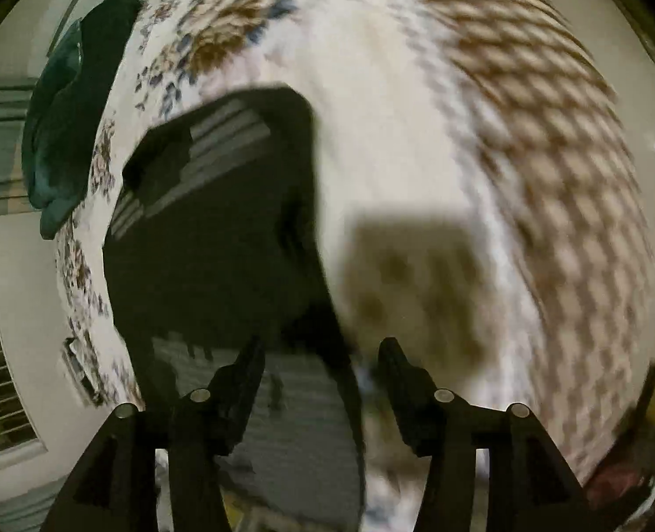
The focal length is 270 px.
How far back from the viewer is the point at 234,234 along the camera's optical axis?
0.264 metres

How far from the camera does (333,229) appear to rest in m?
0.221

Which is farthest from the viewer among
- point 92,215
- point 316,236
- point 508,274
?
point 92,215

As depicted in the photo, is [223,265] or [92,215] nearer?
[223,265]

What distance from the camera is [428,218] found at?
0.613 ft

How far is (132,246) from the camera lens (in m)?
0.373

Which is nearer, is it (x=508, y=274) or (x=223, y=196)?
(x=508, y=274)

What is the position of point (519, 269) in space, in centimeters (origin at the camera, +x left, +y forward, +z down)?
(-13.9, 15.9, 0.2)

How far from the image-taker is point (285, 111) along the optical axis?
0.224 metres

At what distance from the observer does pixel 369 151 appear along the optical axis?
0.653ft

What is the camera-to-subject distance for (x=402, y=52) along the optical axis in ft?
0.557

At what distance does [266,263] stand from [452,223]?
167 mm

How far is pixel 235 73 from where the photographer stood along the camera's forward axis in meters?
0.250

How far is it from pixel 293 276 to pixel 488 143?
0.645 feet

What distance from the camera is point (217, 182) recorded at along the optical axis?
0.268 meters

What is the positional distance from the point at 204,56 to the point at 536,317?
49.6 cm

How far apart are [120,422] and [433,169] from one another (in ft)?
0.730

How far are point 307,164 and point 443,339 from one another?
0.603 feet

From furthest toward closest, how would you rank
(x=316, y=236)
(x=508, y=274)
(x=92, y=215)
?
(x=92, y=215), (x=316, y=236), (x=508, y=274)

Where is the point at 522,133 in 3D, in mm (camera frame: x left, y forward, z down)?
(-141, 139, -96)

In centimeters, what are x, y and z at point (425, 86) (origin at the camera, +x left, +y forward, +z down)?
(-7.8, 16.8, -14.3)

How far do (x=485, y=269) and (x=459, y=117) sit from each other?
0.115m

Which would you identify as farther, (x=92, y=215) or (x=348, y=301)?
(x=92, y=215)
